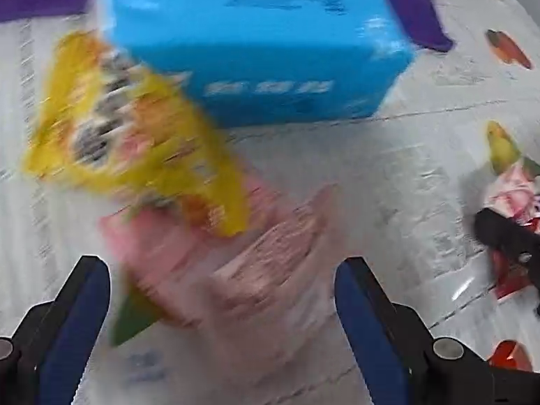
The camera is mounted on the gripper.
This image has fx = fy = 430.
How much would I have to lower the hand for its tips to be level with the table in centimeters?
3.8 centimetres.
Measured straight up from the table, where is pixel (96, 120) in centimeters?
4.3 centimetres.
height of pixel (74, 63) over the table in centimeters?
5.5 centimetres.
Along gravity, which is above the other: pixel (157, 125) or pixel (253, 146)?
Pixel (157, 125).
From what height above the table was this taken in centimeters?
16.3 centimetres.
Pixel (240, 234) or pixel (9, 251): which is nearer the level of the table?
Pixel (9, 251).
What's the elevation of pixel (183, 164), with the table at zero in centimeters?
4.2 centimetres.
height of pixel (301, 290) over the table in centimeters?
2.5 centimetres.
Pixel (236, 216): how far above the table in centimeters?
3.4 centimetres.
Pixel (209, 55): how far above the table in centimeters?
4.6 centimetres.
